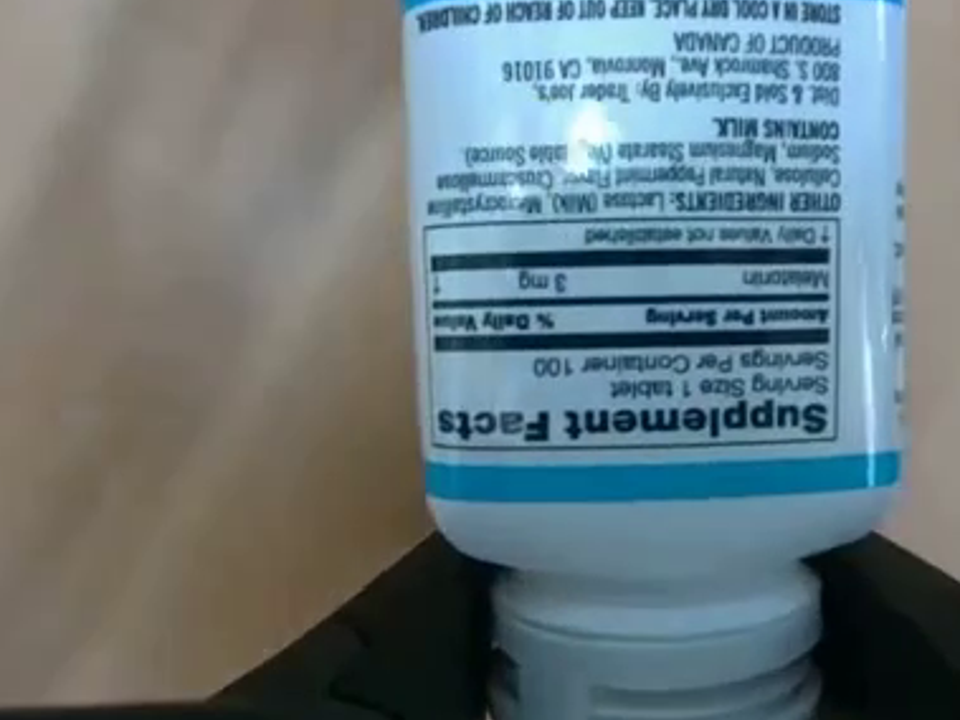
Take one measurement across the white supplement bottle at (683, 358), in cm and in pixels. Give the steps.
Physical size ~ 4.5 cm
Opposite edges: (419, 358), (900, 358)
Size in pixels = 900 - 419 = 481 px
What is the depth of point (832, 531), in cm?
7.6
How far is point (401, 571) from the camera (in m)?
0.084
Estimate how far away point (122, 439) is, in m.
0.107
